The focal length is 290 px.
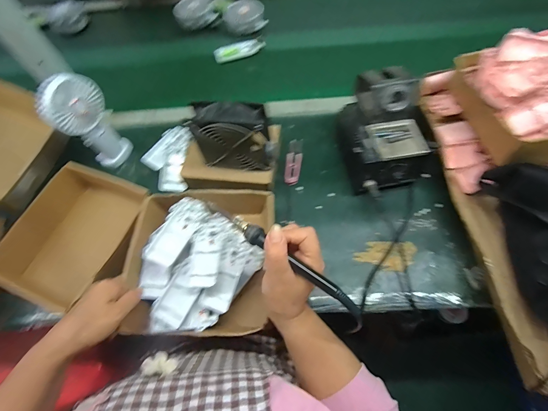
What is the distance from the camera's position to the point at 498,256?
458 mm

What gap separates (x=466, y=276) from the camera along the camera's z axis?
1.494 feet

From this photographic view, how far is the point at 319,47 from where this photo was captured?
732 mm

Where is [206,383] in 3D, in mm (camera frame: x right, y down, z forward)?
(-70, 185, 306)

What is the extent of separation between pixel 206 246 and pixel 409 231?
0.336 m

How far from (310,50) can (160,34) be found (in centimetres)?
39.3

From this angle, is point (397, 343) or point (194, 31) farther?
point (397, 343)

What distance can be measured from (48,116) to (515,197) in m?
0.715

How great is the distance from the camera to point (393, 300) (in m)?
0.456

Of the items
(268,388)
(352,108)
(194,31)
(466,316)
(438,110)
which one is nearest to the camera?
(268,388)

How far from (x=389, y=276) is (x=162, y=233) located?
0.360 meters

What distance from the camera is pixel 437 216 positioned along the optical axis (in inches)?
20.15

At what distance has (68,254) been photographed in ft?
1.870

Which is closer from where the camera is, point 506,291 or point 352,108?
point 506,291

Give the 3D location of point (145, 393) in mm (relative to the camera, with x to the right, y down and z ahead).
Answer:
(-128, 187, 294)

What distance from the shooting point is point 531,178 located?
42.7cm

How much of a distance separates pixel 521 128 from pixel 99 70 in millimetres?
857

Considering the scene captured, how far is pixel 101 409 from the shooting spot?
274 mm

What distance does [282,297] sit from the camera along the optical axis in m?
0.324

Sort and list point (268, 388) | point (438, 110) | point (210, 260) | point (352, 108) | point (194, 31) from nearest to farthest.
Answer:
point (268, 388) < point (210, 260) < point (352, 108) < point (438, 110) < point (194, 31)

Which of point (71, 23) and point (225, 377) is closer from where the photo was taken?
point (225, 377)

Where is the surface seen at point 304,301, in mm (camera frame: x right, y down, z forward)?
(34, 109, 334)

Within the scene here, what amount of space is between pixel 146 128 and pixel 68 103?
0.562 feet
